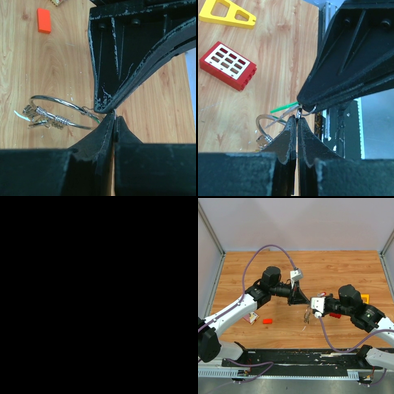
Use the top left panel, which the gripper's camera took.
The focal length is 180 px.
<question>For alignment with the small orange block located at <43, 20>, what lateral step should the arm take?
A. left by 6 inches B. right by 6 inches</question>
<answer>A</answer>
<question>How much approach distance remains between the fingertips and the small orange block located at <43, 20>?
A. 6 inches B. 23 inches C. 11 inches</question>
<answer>C</answer>
